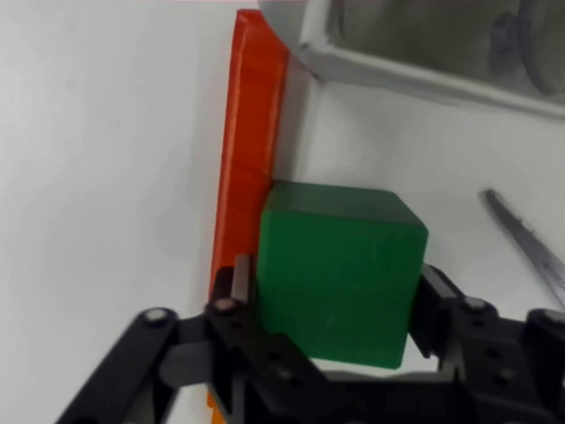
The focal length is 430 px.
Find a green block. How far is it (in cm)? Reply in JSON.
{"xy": [341, 233], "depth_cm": 13.6}
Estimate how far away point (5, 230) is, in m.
0.210
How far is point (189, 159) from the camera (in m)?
0.183
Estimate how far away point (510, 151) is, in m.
0.161
